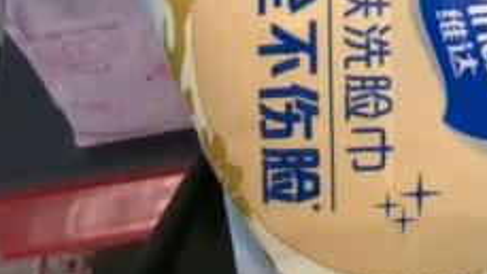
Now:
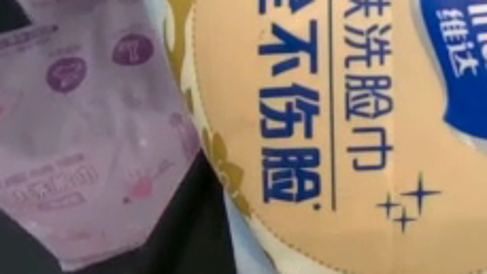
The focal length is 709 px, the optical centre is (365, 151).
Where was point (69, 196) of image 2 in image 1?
[97, 61]
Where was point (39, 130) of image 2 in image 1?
out of view
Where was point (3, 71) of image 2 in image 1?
out of view
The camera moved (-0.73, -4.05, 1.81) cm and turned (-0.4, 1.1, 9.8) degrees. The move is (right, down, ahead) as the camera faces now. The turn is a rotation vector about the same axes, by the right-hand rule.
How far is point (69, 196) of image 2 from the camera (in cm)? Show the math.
Same point in image 1: (97, 61)
Lens distortion: small
With the camera's turn undone = (97, 61) rotated by (0.4, -1.1, -9.8) degrees = (69, 104)
Disparity in y = 104 - 196 = -92 px
Pixels from centre = 104 - 151 = -47 px
Depth = (focal length · move down - pixels from centre · move ahead) / disparity = (709 · (-4.05) - (-47) · 1.81) / (-92) = (-2871.45 - (-85.07)) / (-92) = -2786.38 / (-92) = 30.3 cm
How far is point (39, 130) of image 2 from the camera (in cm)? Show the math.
Same point in image 1: out of view, so can't triangulate
Depth by eye ≈ 29.1 cm
